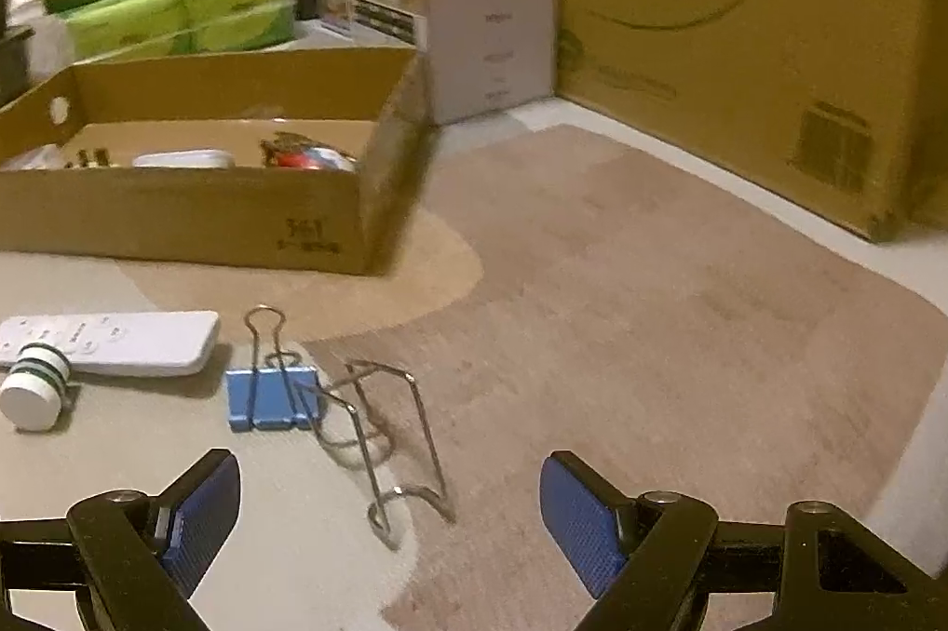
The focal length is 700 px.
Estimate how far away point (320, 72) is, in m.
0.544
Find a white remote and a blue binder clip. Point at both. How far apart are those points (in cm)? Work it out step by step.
White remote: pixel (100, 343), depth: about 33.0 cm
Blue binder clip: pixel (276, 394), depth: about 30.5 cm
Offset in the image plane: about 9.8 cm
Depth offset = 33.0 - 30.5 = 2.5 cm
Total distance = sqrt(offset in the image plane^2 + depth offset^2) = sqrt(9.8^2 + 2.5^2) = 10.1 cm
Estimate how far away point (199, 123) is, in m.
0.591
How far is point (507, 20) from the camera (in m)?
0.535
